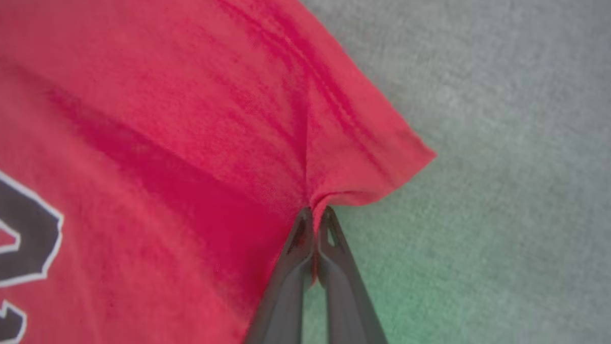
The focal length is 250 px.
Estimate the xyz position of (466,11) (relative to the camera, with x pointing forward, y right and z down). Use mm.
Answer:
(103, 66, -65)

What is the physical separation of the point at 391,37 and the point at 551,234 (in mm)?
101

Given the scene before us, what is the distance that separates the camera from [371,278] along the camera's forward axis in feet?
0.323

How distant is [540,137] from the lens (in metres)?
0.095

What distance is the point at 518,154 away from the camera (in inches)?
3.77

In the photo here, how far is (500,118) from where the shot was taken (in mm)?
97

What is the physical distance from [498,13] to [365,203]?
0.310ft

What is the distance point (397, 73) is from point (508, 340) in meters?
0.117

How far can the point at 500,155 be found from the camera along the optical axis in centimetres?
9.6

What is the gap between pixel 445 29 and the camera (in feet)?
0.337

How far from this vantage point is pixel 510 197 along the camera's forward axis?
95mm

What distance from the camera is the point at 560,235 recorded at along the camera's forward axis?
0.302 ft

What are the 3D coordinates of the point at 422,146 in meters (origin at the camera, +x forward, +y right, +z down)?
(0.097, 0.045, -0.010)

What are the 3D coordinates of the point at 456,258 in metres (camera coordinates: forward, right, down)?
(0.096, 0.060, 0.034)

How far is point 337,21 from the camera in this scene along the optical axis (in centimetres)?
10.7

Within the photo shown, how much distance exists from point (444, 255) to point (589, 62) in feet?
0.323

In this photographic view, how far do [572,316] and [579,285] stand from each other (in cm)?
1.3
